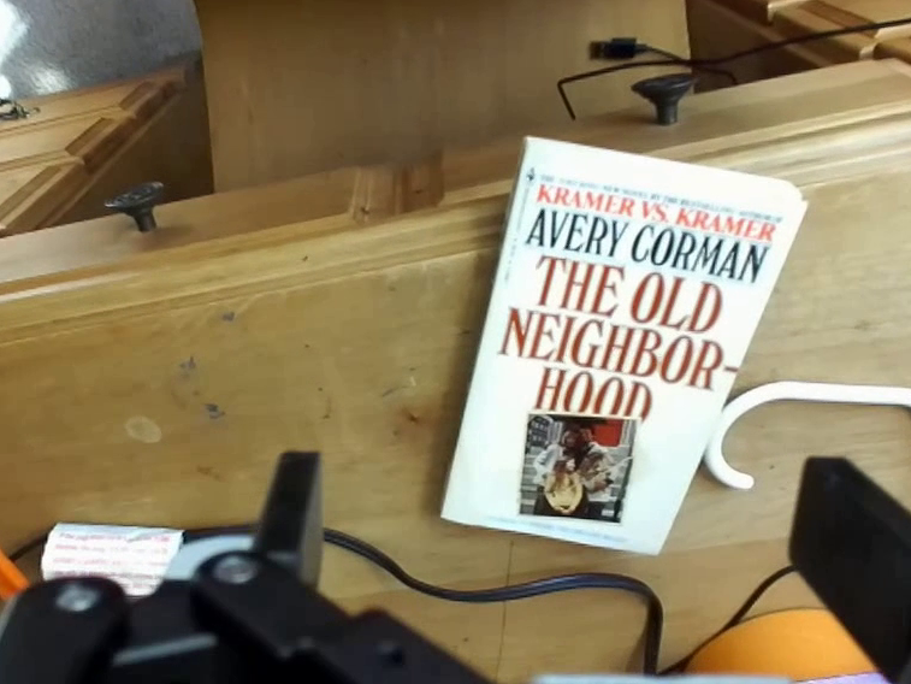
> Would the book at (617, 337) go between two walls 7 cm apart? Return a boolean.
False
